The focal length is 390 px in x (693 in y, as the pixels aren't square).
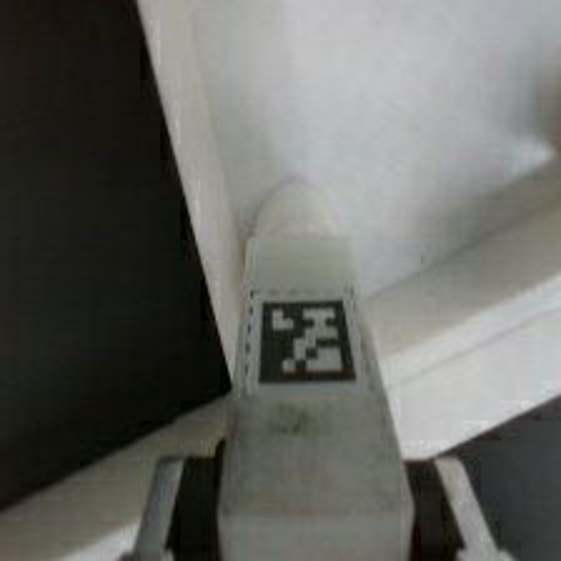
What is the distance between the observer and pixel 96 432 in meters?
0.17

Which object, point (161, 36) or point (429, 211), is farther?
point (429, 211)

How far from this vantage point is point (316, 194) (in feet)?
0.46

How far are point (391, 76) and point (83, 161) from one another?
0.11 meters

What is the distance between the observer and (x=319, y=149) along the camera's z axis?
0.457ft

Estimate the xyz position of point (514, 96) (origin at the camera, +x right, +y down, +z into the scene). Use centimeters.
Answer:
(7.9, -3.5, 13.7)

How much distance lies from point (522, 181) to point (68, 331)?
0.17 m

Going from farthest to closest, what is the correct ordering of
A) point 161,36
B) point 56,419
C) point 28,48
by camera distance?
point 56,419, point 28,48, point 161,36

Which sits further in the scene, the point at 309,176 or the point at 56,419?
the point at 56,419

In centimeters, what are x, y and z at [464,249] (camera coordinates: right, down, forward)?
(6.8, -0.6, 15.0)

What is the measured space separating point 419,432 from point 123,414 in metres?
0.12

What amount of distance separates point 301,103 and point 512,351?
84mm

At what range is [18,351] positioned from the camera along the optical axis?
0.520ft

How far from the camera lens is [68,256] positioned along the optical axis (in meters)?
0.15

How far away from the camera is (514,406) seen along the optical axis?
136mm

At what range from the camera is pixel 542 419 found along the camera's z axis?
171mm

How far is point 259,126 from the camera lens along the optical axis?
137 millimetres

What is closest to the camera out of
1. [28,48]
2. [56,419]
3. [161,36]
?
[161,36]

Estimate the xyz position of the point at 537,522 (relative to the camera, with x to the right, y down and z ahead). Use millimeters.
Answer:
(119, 65, 186)

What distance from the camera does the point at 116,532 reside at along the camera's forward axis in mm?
142

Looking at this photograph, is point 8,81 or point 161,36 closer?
point 161,36

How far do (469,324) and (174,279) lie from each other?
10.5 cm

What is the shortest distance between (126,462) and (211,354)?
43 mm
